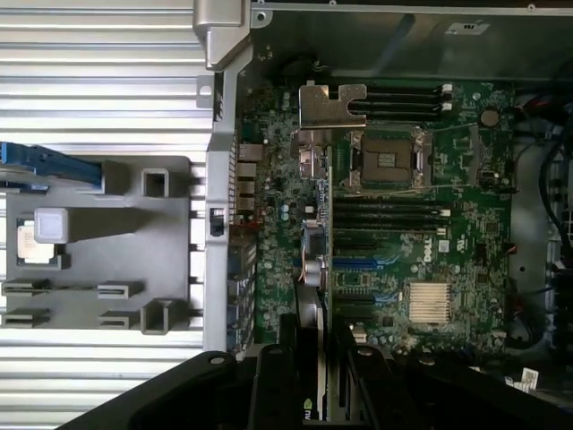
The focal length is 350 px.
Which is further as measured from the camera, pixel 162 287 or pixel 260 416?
pixel 162 287

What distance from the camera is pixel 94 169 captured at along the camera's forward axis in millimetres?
368

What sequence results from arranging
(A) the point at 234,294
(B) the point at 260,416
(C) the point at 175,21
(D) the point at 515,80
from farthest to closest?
(C) the point at 175,21 → (D) the point at 515,80 → (A) the point at 234,294 → (B) the point at 260,416

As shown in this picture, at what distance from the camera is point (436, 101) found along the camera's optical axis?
38.2 centimetres

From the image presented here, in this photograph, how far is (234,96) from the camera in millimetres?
259

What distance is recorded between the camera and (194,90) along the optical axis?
41.6 cm

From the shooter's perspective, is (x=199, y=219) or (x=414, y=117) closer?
(x=414, y=117)

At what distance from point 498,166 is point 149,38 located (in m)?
0.430

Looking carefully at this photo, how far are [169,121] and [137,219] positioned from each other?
12.3cm

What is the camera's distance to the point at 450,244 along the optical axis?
39.3 cm

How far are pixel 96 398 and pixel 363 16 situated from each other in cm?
49.5

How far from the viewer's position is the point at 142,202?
1.366 ft

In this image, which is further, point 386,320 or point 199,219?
point 199,219

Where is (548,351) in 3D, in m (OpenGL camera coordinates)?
(0.286, -0.144, -0.380)

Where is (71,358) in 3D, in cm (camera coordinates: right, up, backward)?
(-26.2, -17.0, -42.5)

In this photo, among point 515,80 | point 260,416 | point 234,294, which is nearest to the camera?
point 260,416

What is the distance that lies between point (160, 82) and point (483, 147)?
0.380 meters

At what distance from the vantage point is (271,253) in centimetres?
39.8

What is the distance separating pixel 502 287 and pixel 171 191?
385 millimetres

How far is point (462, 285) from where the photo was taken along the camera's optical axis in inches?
15.49

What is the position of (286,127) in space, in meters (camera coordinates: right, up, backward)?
(0.001, 0.102, -0.393)

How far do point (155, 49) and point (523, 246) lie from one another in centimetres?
49.1

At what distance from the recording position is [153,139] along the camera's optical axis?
0.420 metres
